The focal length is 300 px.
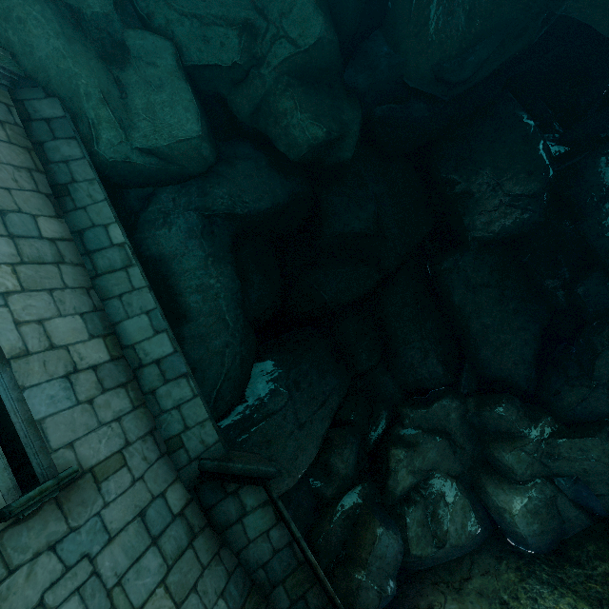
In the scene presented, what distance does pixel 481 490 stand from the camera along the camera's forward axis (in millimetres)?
10258

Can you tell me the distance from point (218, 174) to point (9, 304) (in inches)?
155

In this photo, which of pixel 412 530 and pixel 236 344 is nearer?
pixel 236 344

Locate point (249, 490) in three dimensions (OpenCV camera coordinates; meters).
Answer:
(-0.73, 2.49, 4.08)

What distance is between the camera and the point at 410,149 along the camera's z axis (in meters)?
9.10

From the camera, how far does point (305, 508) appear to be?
396 inches

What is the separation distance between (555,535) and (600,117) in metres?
13.0

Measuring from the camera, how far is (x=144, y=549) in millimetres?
3127

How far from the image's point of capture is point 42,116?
164 inches

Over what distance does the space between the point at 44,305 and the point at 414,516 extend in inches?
456

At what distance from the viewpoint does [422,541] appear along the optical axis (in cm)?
969

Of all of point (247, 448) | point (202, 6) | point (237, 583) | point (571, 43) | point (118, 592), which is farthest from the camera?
point (571, 43)

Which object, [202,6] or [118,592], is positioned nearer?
[118,592]

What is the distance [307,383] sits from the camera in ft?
29.7

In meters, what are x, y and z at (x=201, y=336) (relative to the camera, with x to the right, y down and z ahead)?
(-1.83, 0.57, 5.41)

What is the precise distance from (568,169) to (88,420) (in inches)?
539

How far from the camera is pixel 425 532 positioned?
9.84m

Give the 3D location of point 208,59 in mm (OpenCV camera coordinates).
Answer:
(-1546, -3961, 4922)

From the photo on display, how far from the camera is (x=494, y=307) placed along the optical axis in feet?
34.0

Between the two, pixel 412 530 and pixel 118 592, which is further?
pixel 412 530

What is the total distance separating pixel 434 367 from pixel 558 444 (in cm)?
401

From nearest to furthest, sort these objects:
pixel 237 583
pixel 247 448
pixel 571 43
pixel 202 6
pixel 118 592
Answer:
pixel 118 592 < pixel 237 583 < pixel 202 6 < pixel 247 448 < pixel 571 43

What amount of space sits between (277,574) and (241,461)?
150cm
